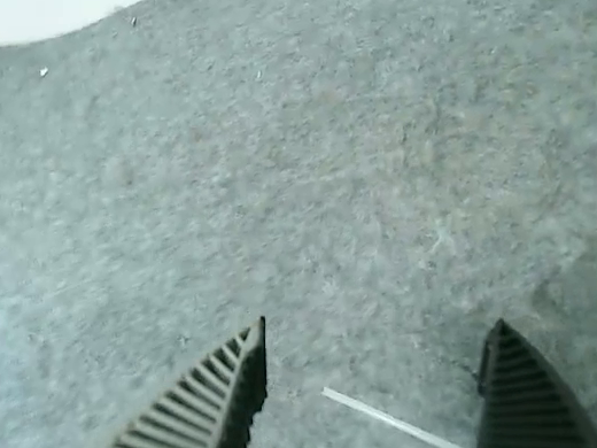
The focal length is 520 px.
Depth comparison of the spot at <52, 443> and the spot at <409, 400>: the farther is the spot at <52, 443>.
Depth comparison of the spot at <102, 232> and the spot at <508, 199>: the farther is the spot at <102, 232>.
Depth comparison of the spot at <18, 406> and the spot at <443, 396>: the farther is the spot at <18, 406>.
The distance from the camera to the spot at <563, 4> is 24.0 cm.
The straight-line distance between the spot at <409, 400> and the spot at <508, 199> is 9.1 cm.
